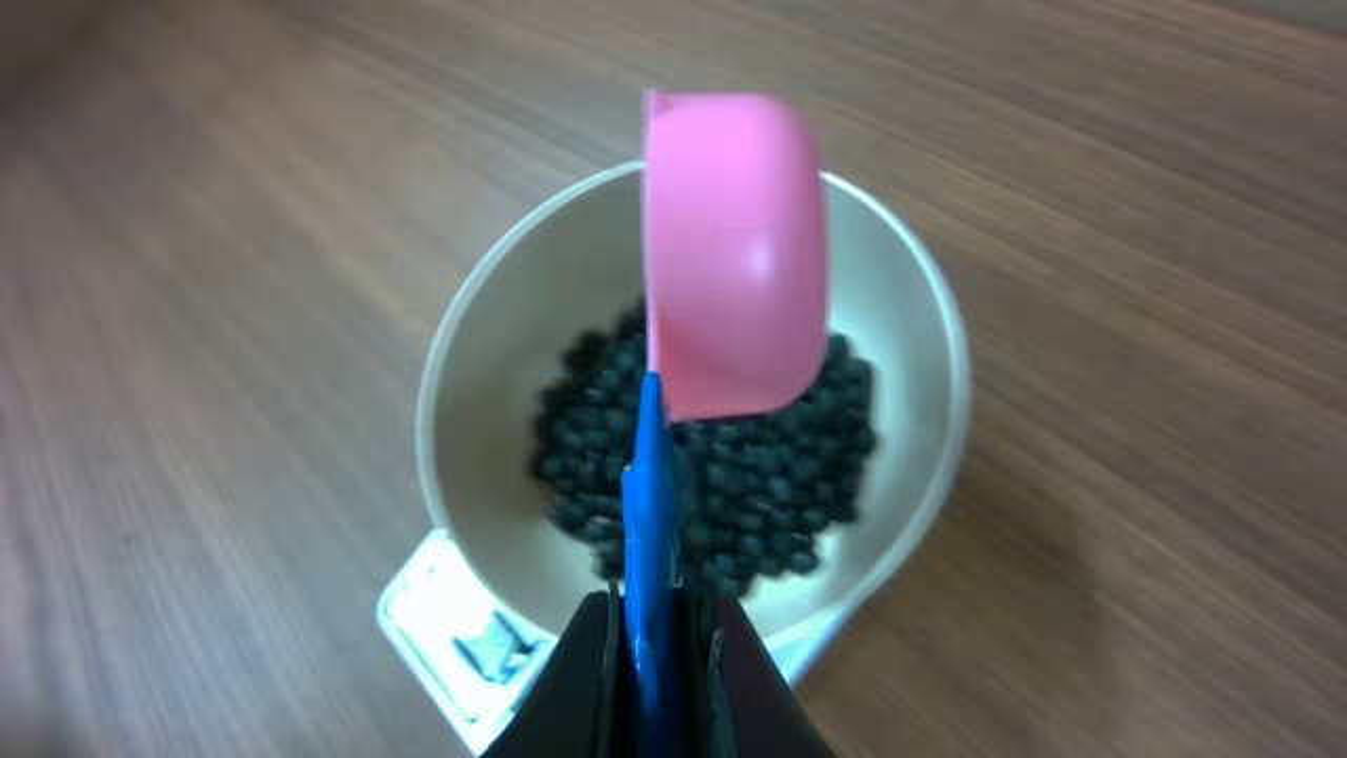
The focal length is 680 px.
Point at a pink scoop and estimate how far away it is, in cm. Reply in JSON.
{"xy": [737, 230], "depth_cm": 12.1}
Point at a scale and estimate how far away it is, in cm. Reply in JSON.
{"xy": [474, 660], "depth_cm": 27.4}
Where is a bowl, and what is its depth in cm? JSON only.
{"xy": [550, 287], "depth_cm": 26.1}
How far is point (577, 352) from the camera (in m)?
0.28
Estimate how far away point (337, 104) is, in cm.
47.9
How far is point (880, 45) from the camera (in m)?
0.37
